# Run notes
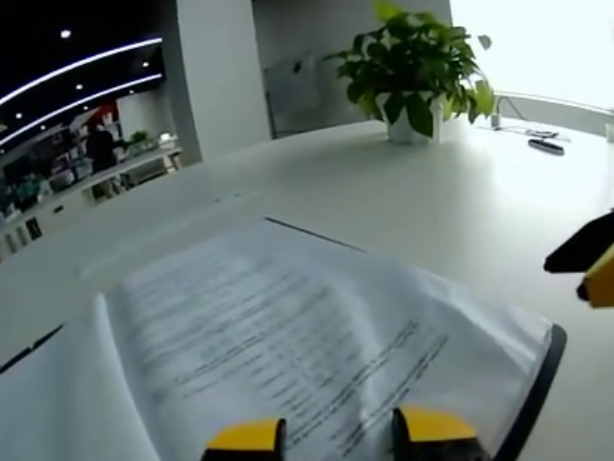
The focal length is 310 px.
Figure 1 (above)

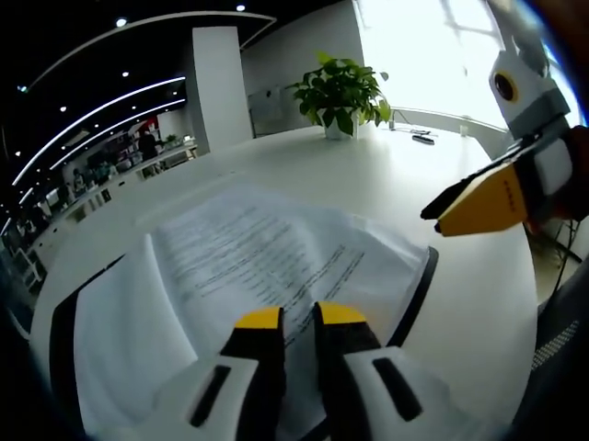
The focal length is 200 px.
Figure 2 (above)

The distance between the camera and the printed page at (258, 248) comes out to 18.0 centimeters.
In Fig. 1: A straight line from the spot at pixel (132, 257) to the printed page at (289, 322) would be 27.3 centimeters long.
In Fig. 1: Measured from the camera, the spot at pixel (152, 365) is 15.5 centimeters away.
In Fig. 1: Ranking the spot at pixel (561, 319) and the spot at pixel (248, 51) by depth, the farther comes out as the spot at pixel (248, 51).
